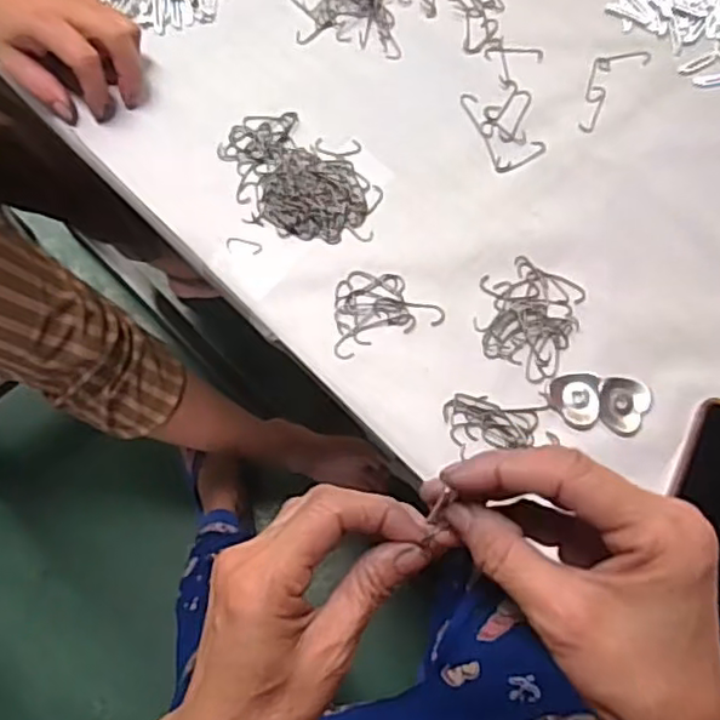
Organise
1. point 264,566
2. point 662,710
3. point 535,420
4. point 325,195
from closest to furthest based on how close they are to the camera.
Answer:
point 662,710 < point 264,566 < point 535,420 < point 325,195

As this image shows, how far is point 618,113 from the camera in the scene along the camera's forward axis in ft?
1.782

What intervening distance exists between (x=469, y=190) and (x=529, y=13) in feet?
0.518

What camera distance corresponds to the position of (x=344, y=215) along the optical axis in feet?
1.708

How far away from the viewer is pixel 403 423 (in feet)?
1.555

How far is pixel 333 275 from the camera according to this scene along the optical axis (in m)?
0.506

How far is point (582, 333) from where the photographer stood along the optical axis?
0.492 m

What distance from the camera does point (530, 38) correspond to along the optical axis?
0.565 metres

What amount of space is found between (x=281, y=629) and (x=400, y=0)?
482 millimetres

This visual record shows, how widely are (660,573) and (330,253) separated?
326 mm

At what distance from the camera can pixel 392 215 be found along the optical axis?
1.717ft

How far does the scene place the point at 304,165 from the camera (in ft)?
1.740

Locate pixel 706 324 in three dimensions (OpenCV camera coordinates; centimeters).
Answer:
(22.5, -2.3, 49.3)

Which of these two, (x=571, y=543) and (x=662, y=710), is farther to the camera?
(x=571, y=543)

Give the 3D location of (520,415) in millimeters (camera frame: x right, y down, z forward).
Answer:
(100, 34, 475)

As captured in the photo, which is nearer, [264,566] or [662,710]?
[662,710]

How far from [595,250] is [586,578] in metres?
0.310

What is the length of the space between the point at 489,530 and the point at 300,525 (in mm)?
68

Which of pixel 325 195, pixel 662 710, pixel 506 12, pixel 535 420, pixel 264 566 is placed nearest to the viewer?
pixel 662 710

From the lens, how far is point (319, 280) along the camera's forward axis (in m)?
0.506

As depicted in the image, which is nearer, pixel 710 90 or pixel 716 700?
pixel 716 700

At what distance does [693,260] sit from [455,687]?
1.088 ft

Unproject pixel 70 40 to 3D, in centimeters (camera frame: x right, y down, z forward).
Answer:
(-19.5, -21.5, 51.2)
